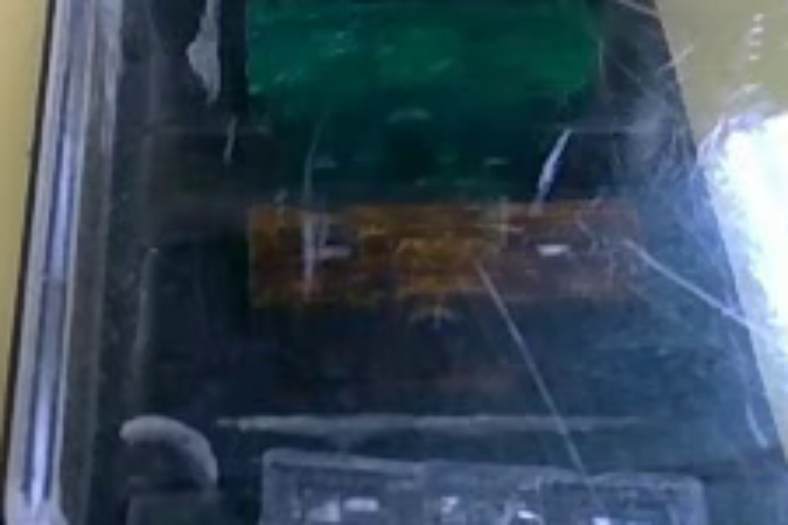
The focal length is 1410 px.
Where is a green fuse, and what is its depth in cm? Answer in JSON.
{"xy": [390, 96], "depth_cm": 7.5}
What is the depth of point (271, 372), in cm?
6.4
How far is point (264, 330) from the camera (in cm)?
6.6
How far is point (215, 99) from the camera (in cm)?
7.5
